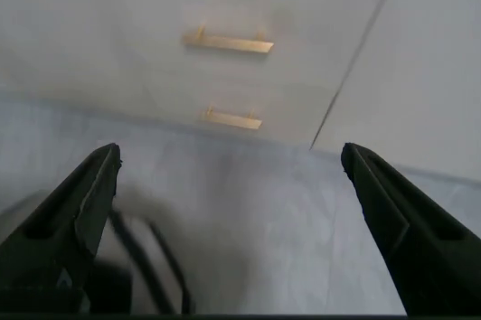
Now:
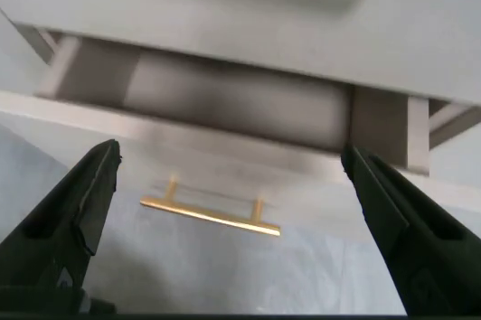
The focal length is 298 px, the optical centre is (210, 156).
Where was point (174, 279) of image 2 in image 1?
[185, 218]
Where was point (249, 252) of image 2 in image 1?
[251, 196]
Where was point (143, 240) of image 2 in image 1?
[159, 187]
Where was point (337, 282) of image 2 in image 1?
[330, 221]
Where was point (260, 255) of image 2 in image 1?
[261, 198]
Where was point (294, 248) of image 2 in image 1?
[291, 193]
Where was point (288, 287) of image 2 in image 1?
[286, 224]
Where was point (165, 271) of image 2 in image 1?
[177, 211]
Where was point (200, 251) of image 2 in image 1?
[208, 195]
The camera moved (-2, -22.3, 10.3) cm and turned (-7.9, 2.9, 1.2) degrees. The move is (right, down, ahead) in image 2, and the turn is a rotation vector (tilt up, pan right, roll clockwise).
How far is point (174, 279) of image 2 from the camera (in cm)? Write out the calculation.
Match in image 1: (185, 218)
Lens distortion: small
With the camera's turn undone = (185, 218) rotated by (7.9, -2.9, -1.2) degrees = (171, 177)
Disparity in y = 177 - 279 = -102 px
Pixels from centre = 177 - 156 = 21 px
Depth = (focal length * move down - pixels from centre * move ahead) / disparity = (298 * (-22.3) - 21 * 10.3) / (-102) = (-6645.4 - 216.3) / (-102) = -6861.7 / (-102) = 67.3 cm
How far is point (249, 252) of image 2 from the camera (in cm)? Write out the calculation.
Match in image 1: (251, 196)
Lens distortion: small
With the camera's turn undone = (251, 196) rotated by (7.9, -2.9, -1.2) degrees = (236, 154)
Disparity in y = 154 - 252 = -98 px
Pixels from centre = 154 - 156 = -2 px
Depth = (focal length * move down - pixels from centre * move ahead) / disparity = (298 * (-22.3) - (-2) * 10.3) / (-98) = (-6645.4 - (-20.6)) / (-98) = -6624.8 / (-98) = 67.6 cm
